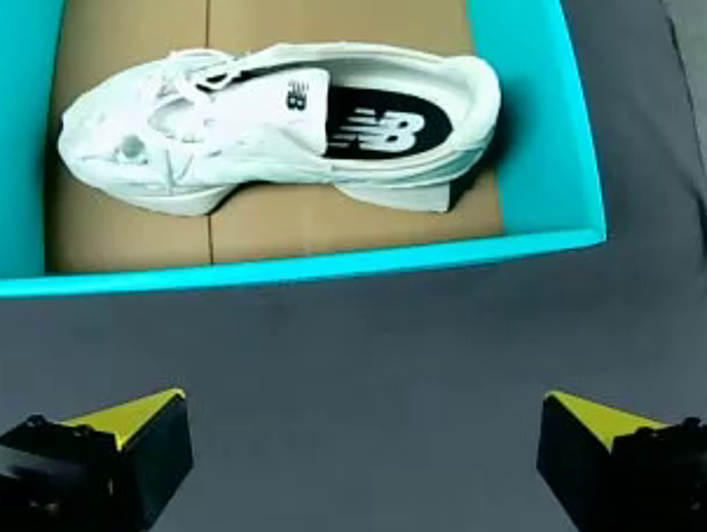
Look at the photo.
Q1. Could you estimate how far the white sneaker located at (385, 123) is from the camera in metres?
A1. 0.304

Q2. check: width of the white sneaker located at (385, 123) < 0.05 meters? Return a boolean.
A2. false

